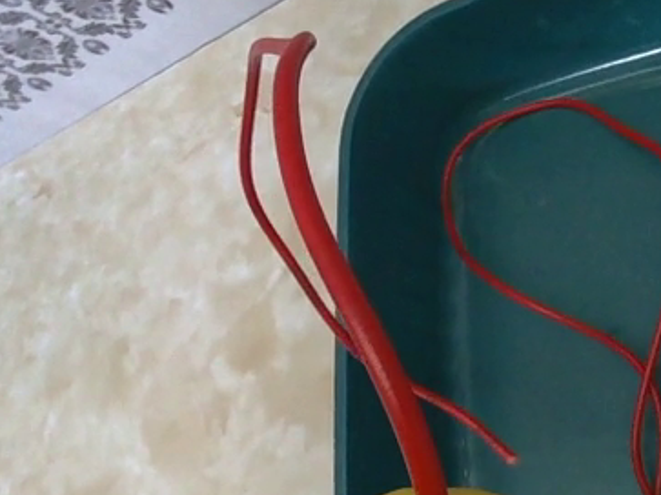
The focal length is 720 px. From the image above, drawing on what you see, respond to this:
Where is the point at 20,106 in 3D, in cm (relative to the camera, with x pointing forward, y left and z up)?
(52.7, 21.2, 9.8)

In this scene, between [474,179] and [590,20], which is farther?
[474,179]

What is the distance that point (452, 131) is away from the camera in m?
0.311

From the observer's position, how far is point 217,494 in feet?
1.216

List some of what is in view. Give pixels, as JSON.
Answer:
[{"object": "red cable", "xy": [315, 232]}]

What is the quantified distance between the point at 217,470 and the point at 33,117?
1.005 feet

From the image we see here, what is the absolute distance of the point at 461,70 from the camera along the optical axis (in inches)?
11.41

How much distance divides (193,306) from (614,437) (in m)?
0.248

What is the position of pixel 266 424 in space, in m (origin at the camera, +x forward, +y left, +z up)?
(0.361, 0.031, -0.088)

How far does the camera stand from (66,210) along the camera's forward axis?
528 mm

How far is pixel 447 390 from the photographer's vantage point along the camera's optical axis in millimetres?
289

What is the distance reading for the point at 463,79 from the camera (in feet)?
0.964

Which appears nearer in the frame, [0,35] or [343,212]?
[343,212]

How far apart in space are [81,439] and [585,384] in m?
0.319

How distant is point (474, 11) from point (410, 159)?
66 mm

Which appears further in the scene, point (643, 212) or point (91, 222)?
point (91, 222)

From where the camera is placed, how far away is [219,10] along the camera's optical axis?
441mm

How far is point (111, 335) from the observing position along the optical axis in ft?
1.506
